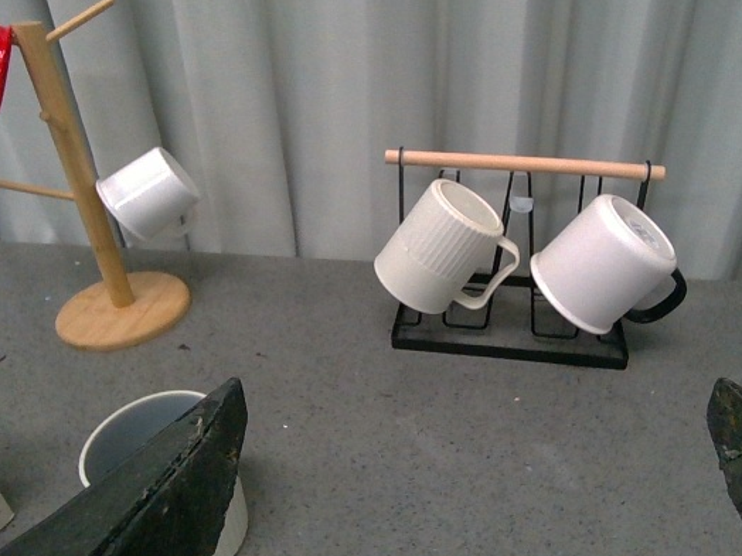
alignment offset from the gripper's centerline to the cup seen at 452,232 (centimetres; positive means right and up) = [1.7, -13.7]
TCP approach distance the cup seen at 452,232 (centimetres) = 33.8
